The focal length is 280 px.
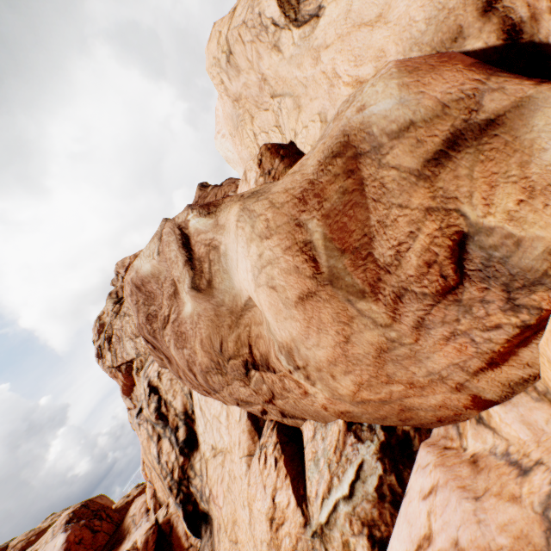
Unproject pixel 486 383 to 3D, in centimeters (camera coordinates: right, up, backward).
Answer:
(404, -207, -527)

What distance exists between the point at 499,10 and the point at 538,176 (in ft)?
12.7

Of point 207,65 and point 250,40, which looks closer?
point 250,40

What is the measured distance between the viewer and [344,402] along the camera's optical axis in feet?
22.9

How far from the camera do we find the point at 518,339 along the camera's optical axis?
4.66 metres

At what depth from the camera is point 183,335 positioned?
1105 cm

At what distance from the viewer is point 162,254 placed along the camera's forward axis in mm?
11016

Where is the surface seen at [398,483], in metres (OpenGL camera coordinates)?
(2.95, -5.00, -6.62)

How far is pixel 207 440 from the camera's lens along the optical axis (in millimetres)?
13023

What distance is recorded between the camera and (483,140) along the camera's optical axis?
5.02 m

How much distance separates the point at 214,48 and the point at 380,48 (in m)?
9.59

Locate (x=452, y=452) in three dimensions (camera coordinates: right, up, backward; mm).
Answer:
(3836, -3836, -5973)

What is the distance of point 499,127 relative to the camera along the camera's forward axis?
4926 millimetres

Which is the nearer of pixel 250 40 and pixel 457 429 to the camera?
pixel 457 429

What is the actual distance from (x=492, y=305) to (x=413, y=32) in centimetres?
672

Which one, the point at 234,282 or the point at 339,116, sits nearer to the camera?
the point at 339,116

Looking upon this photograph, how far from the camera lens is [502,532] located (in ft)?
12.6

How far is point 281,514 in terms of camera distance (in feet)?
25.9

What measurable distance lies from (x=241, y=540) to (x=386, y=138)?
13.0 meters

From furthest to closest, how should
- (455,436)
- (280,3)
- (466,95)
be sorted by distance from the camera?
1. (280,3)
2. (455,436)
3. (466,95)

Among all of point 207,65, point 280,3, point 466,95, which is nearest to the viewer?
point 466,95

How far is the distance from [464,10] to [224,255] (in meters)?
8.08

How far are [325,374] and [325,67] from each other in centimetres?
918
